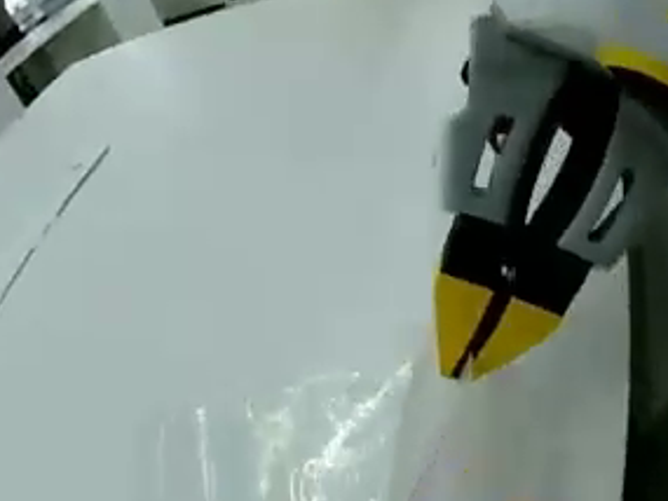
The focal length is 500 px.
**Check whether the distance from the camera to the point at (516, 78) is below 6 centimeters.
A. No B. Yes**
A. No

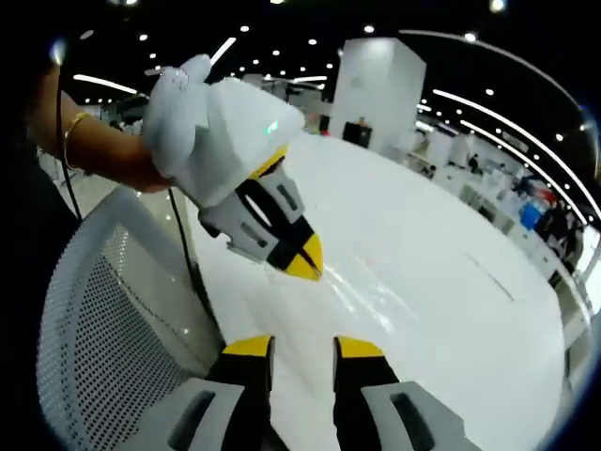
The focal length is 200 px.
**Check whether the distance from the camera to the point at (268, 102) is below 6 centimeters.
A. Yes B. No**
B. No

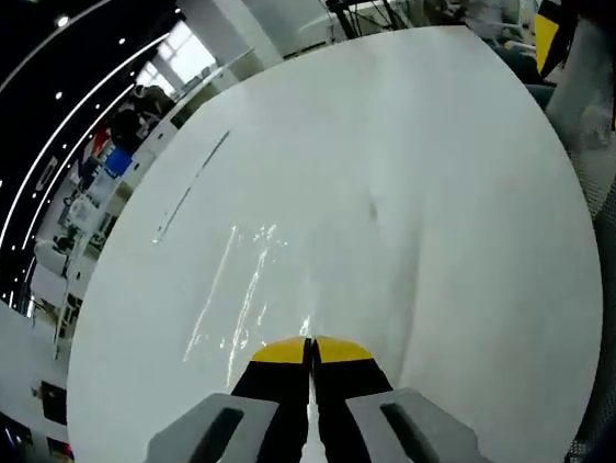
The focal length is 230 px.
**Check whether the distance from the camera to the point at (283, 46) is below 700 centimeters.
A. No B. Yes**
B. Yes

